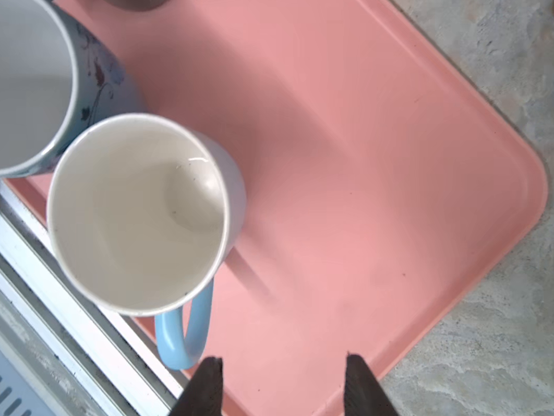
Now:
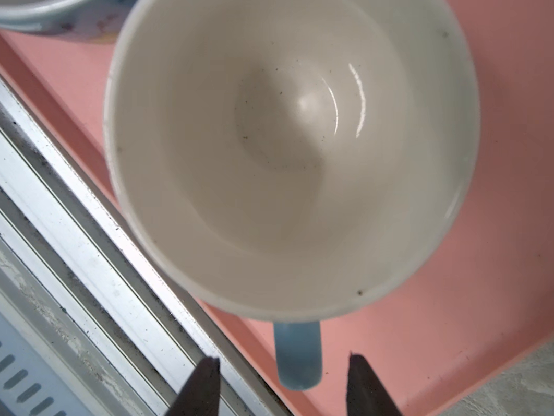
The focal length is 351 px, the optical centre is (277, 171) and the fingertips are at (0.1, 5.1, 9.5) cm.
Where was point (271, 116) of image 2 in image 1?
[190, 195]
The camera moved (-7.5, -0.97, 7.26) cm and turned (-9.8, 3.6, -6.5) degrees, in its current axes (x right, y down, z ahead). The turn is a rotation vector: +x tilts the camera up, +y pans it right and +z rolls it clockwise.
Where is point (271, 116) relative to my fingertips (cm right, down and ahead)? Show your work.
In image 1: (190, 195)
Lens distortion: small
Corrected for the turn = (190, 195) rotated by (9.8, -3.6, 6.5) degrees = (167, 123)
Shift in x = 167 - 271 = -104 px
Pixels from centre = 167 - 277 = -110 px
Depth = (focal length · move right - pixels from centre · move ahead) / shift = (351 · (-7.5) - (-110) · 7.26) / (-104) = (-2632.5 - (-798.6)) / (-104) = -1833.9 / (-104) = 17.6 cm
Right of the camera ≈ -0.3 cm
Down from the camera ≈ -2.6 cm
Offset = (right, down, depth) - fingertips = (-0.3, -2.6, 17.6) - (0.1, 5.1, 9.5) = (-0.4, -7.7, 8.1) cm
Would the fingertips close on that exact spot? no
